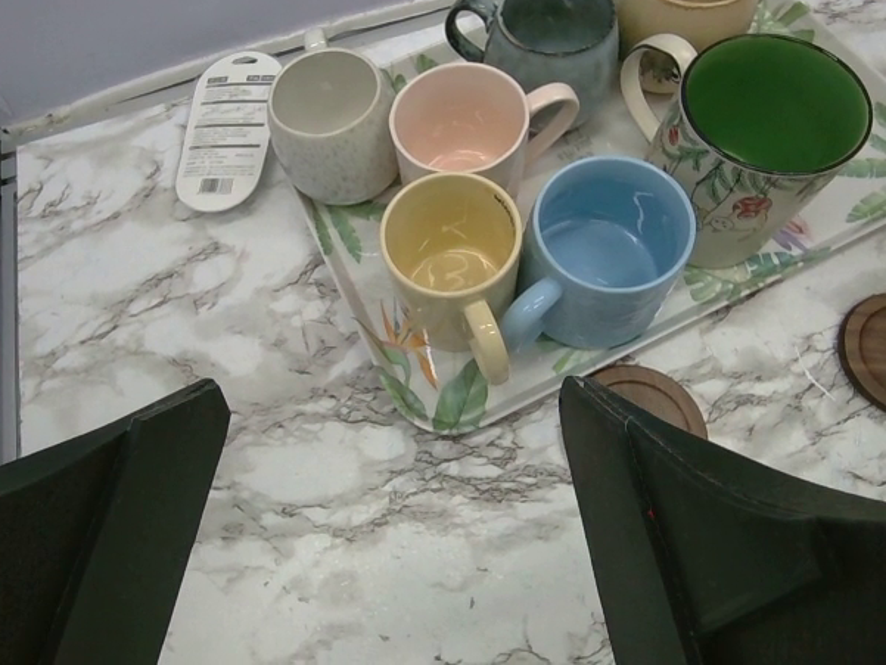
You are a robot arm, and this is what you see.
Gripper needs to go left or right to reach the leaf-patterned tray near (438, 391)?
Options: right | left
right
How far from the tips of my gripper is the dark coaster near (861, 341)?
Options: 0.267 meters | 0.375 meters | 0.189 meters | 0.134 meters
0.375 meters
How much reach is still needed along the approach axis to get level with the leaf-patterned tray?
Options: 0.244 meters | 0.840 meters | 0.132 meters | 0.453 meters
0.132 meters
